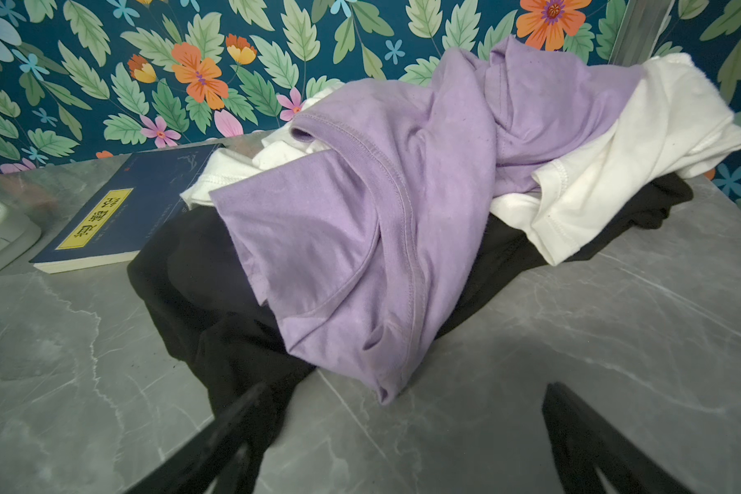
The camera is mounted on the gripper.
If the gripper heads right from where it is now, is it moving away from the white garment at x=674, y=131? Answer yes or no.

no

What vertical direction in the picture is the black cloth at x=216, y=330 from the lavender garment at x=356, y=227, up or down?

down

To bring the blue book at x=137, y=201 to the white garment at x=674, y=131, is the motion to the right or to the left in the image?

right

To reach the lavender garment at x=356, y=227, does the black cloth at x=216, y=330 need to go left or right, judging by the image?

right

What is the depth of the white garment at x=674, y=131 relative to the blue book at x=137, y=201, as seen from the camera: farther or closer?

closer

